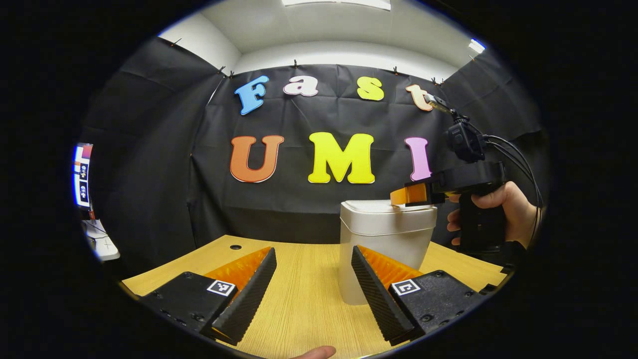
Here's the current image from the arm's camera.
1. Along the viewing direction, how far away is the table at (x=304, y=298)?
approx. 12.0 inches
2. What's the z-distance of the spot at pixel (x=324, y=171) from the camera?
approx. 32.2 inches
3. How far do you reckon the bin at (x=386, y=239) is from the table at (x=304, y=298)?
approx. 10.9 inches
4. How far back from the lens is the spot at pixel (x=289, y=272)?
approx. 17.3 inches
